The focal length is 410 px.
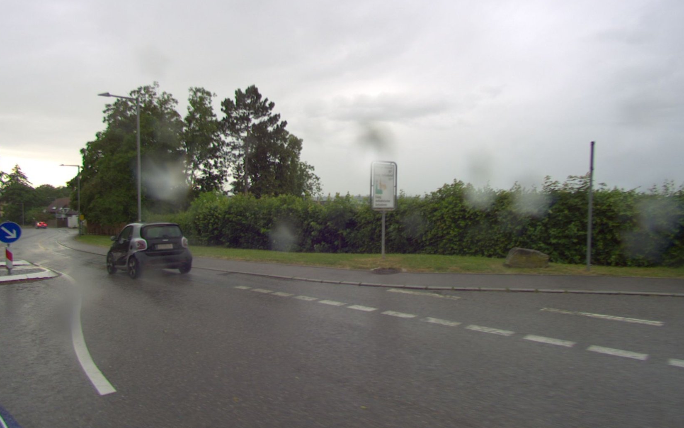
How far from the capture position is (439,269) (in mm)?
10347

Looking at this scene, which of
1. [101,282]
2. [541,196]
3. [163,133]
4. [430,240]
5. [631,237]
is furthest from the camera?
[163,133]

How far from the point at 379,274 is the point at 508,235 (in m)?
5.37

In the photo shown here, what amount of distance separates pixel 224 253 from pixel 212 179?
3703cm

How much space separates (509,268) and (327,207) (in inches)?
392

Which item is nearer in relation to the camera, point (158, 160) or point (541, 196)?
point (541, 196)

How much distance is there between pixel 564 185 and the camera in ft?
40.7

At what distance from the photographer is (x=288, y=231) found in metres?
20.8

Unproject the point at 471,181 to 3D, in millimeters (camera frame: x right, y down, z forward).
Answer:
(4300, -1060, 13972)

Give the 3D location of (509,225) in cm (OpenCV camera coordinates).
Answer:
(519, 34, 1303)

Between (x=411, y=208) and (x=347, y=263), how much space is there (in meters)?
4.88

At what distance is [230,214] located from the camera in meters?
24.1

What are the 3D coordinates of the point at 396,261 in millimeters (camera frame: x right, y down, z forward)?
(1519, 1274, 11586)

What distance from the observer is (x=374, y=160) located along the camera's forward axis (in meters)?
11.9

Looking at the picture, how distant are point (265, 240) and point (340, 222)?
5519 millimetres

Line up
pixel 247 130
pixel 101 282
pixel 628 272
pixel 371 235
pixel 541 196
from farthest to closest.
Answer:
pixel 247 130 → pixel 371 235 → pixel 541 196 → pixel 101 282 → pixel 628 272

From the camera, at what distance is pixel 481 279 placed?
9.04m

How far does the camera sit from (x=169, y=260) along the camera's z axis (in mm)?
10357

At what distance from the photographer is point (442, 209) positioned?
14691 mm

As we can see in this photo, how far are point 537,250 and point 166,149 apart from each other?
4142 cm

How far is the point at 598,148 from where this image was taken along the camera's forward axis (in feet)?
30.9

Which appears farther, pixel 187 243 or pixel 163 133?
pixel 163 133

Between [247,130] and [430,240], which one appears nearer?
[430,240]
